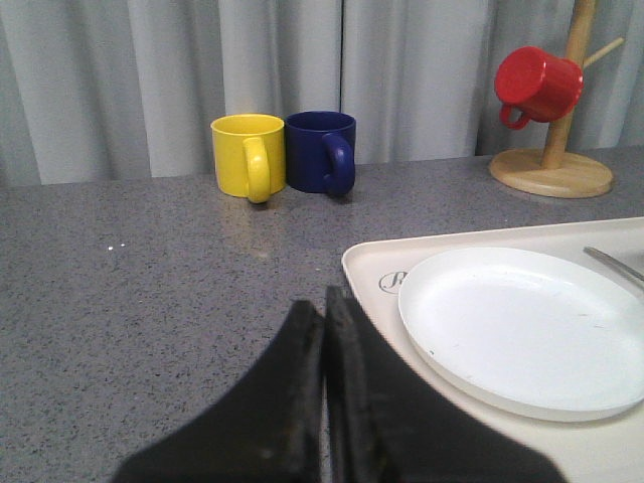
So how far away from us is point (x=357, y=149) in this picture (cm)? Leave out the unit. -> 69
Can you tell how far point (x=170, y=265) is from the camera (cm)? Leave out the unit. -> 47
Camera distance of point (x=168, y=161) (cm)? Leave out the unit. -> 66
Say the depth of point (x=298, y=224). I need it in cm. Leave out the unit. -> 54
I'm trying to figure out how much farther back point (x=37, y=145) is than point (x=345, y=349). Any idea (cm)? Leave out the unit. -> 53
